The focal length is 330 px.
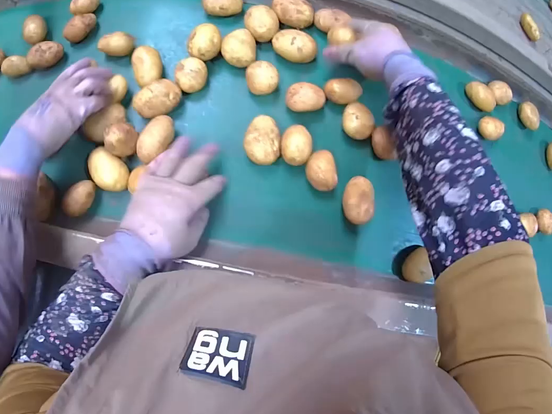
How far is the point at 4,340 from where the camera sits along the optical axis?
0.211 meters

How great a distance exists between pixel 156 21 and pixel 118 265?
14.51 inches

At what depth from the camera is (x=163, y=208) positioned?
0.316 metres

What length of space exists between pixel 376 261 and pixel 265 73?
0.280 m

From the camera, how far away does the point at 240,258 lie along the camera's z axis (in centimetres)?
40.2

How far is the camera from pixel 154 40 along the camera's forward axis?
1.343ft

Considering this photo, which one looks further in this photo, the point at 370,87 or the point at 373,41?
the point at 370,87

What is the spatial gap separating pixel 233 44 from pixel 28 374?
44.6cm

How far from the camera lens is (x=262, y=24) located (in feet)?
1.296

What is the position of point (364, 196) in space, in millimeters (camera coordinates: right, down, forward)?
(110, -14, 395)

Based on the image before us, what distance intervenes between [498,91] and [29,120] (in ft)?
2.236

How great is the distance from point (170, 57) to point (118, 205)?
222 mm

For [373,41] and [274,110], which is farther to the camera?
[274,110]

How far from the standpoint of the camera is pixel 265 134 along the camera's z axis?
0.384 m

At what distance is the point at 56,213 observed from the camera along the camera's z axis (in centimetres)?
37.2

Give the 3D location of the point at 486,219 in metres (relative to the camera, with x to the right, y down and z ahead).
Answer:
(0.172, 0.005, 0.225)

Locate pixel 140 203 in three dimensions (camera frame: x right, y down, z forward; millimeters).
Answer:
(-143, -6, 325)

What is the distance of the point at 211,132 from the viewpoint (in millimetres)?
409

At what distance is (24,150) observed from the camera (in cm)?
26.3

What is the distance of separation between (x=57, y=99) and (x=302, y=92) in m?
0.293
